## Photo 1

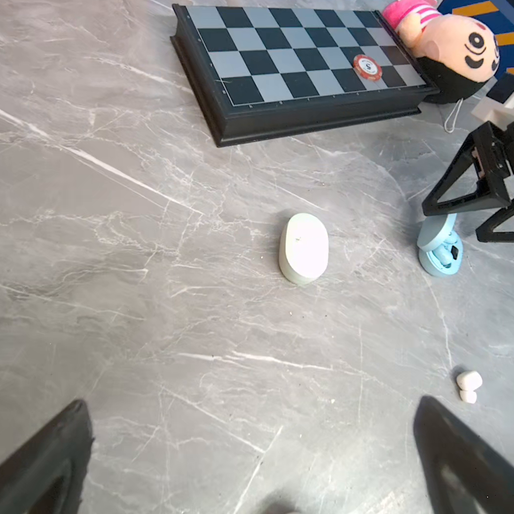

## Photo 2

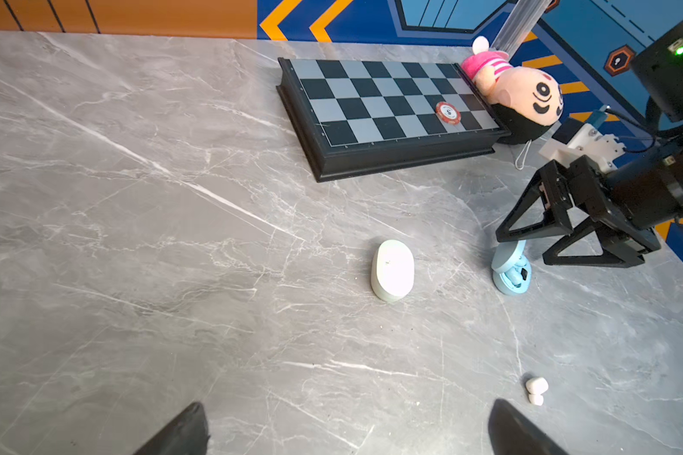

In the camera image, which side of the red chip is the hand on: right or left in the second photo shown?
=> left
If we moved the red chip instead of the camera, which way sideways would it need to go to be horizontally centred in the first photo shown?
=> left
